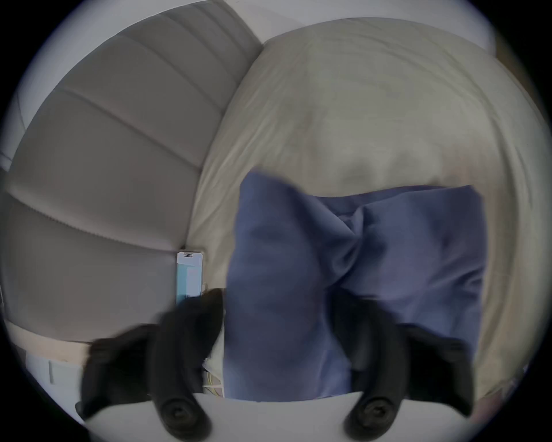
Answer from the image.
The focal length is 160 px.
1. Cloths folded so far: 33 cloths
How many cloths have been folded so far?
33 cloths
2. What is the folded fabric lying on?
A pale beige-green sheet
3. the point near x=358, y=264 vs the point at x=205, y=190, which is further away
the point at x=205, y=190
4. Between the point near x=358, y=264 and the point at x=205, y=190, how far is it? Measure in millimeters. Write numbers in words.
two hundred sixty-two millimetres
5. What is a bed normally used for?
It is used for sleeping or resting on.
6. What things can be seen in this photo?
Blue-purple cloth, bed, grey padded panel, small blue and white item, black gripper
7. I want to know how far the point at x=153, y=144 is from the camera. Measure in millimeters. Write numbers in words.
one hundred ninety-five millimetres
8. depth of the point at x=139, y=228
Measure in millimeters. Write numbers in words.
one hundred ninety-one millimetres
